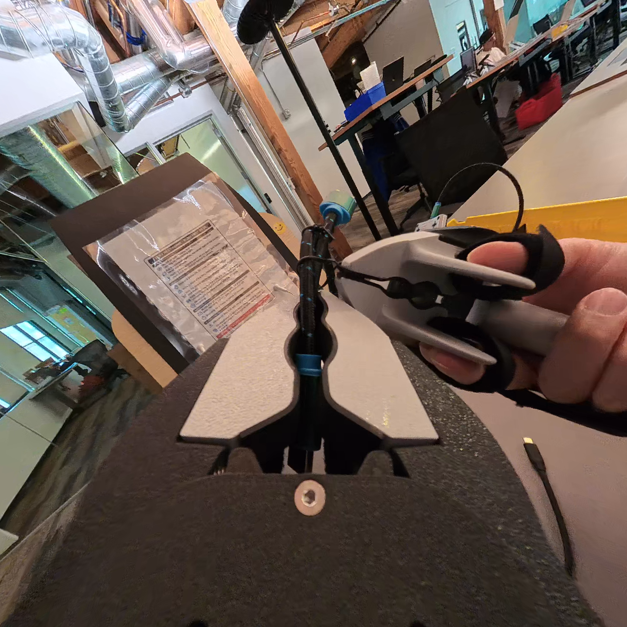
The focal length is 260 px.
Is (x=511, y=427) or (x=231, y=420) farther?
(x=511, y=427)

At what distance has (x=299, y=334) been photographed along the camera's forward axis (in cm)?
10.3

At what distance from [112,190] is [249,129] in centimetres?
469.4

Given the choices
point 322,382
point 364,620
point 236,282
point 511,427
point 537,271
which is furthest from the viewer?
point 236,282

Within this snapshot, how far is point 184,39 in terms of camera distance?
2.602 meters

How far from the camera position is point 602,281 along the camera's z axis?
120mm

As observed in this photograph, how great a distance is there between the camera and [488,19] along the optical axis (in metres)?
4.316

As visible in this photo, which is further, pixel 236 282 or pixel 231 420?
pixel 236 282

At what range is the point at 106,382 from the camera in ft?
15.651

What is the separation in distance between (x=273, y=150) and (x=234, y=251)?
2940mm

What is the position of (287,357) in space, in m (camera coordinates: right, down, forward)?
(-0.009, 0.015, 0.087)

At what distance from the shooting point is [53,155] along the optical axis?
313.2cm

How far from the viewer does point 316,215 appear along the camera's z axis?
310.4 centimetres

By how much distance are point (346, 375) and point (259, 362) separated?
0.028m

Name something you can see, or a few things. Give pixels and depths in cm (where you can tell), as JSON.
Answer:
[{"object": "grey table", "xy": [593, 475], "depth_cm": 24.1}, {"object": "yellow bin", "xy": [559, 217], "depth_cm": 41.9}, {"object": "thin black USB cable", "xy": [542, 475]}, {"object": "white switch", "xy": [432, 222]}, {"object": "black braided HDMI cable", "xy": [309, 271]}]

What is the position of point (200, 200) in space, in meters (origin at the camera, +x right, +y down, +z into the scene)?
(-0.198, -0.198, 0.459)

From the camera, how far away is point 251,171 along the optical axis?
395.3 centimetres

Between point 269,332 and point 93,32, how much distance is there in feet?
10.236
